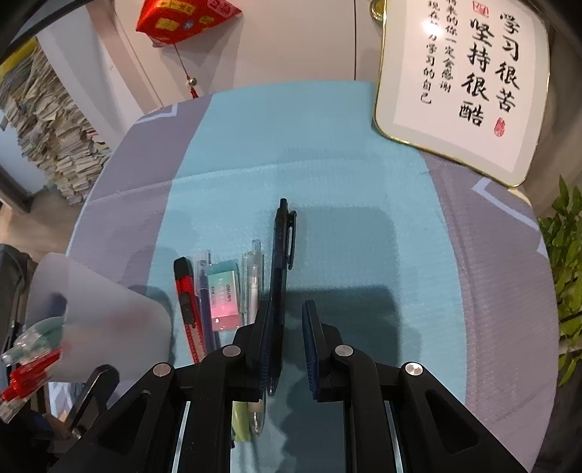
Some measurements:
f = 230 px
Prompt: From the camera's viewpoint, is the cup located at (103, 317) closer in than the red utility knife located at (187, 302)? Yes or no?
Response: Yes.

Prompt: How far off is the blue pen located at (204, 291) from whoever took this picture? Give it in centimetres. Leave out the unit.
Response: 15.0

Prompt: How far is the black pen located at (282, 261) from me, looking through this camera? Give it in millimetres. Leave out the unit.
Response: 153

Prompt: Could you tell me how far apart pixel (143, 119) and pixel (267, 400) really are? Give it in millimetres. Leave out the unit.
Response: 439

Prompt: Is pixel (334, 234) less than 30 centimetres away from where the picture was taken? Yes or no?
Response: Yes.

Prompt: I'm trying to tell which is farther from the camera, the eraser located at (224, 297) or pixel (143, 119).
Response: pixel (143, 119)

